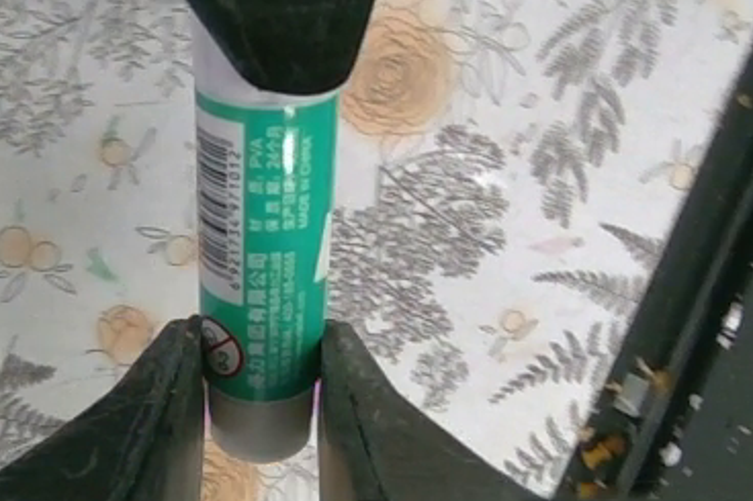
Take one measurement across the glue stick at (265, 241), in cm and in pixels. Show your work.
Actual size ≈ 1.8 cm
Endpoints: (199, 241), (328, 241)
Size in pixels = 328 − 199 = 129 px
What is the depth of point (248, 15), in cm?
9.6
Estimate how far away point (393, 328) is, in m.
0.29
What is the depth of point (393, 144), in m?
0.28
